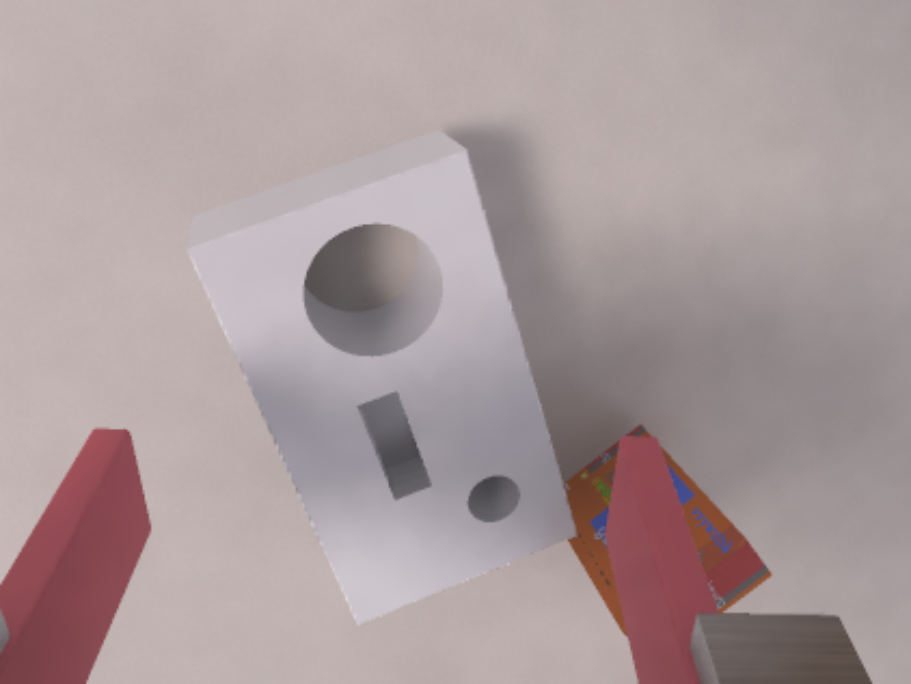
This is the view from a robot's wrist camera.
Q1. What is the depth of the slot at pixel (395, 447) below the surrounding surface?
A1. 13 mm

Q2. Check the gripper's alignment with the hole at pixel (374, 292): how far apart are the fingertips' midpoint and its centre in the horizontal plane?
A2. 23 mm

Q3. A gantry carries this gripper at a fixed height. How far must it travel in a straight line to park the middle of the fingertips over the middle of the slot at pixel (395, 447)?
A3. 15 mm

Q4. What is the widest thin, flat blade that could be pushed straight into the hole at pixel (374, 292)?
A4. 27 mm

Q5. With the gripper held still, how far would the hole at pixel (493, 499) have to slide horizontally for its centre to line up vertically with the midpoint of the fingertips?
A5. 41 mm

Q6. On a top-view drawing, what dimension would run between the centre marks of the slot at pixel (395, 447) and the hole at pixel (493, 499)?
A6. 27 mm

